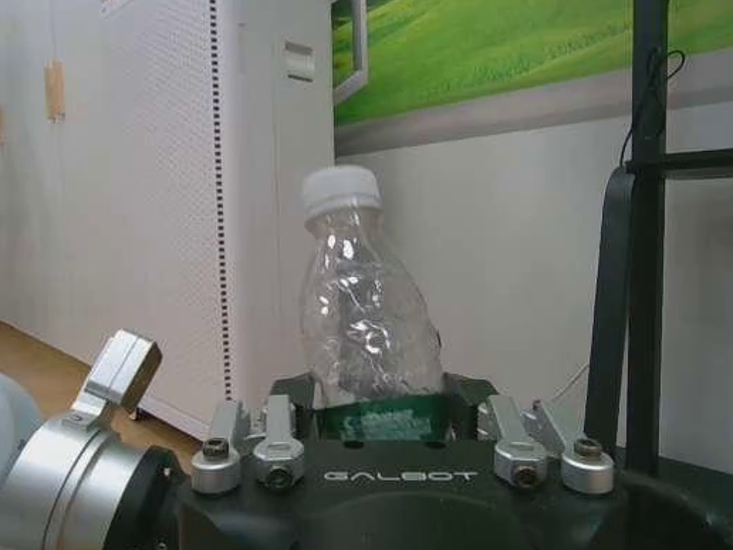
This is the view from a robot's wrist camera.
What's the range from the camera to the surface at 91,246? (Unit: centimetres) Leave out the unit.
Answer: 156
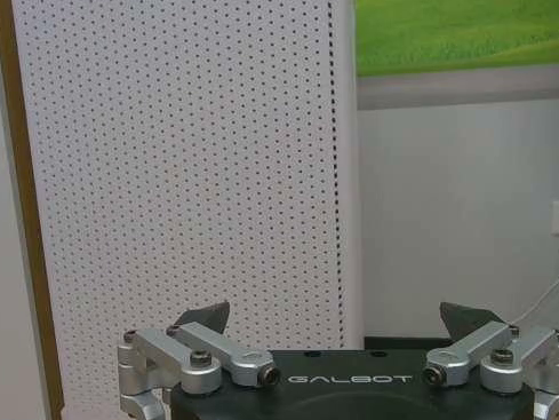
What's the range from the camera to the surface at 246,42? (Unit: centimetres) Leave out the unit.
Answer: 68
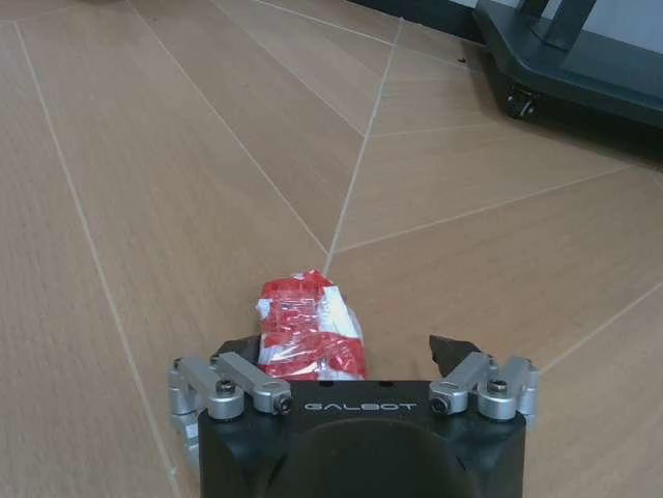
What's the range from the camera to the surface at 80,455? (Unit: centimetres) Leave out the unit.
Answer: 17
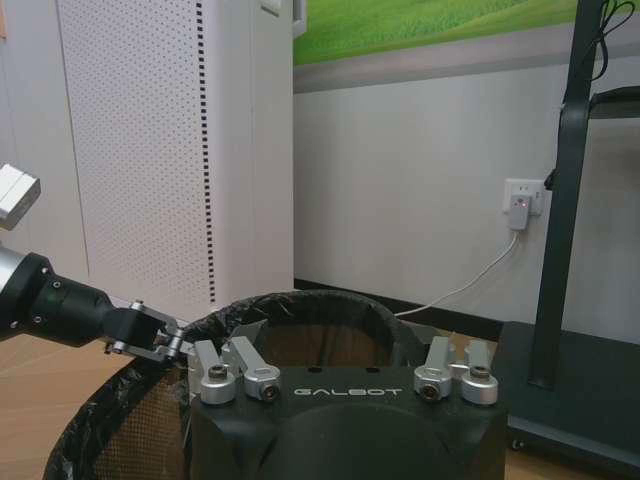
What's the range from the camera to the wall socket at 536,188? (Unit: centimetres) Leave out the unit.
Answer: 92
